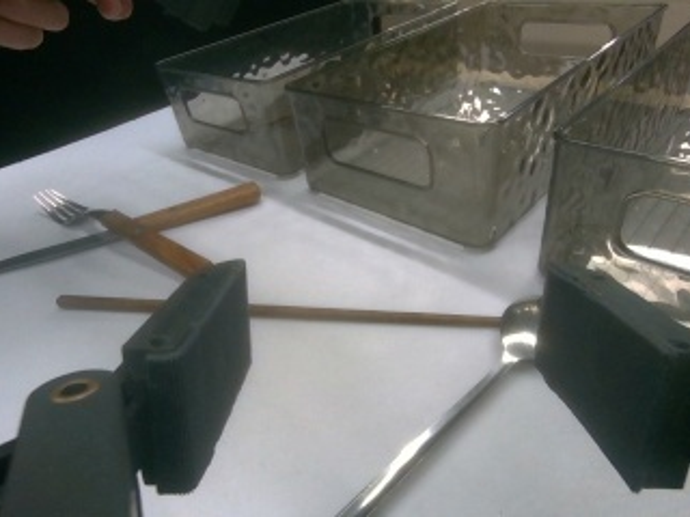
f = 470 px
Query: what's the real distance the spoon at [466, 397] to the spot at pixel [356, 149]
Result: I get 16.2 centimetres.
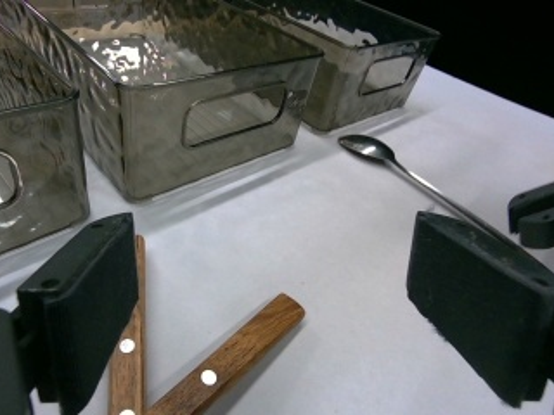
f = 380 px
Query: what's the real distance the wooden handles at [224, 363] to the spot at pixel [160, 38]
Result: I get 38.2 centimetres.
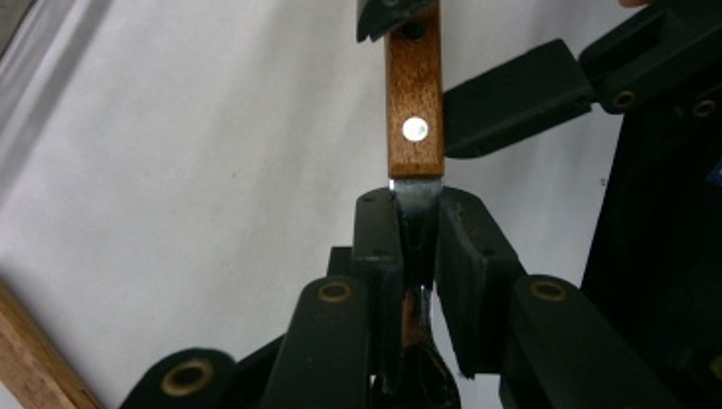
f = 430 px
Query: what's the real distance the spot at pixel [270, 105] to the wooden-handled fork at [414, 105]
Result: I get 9.8 centimetres.
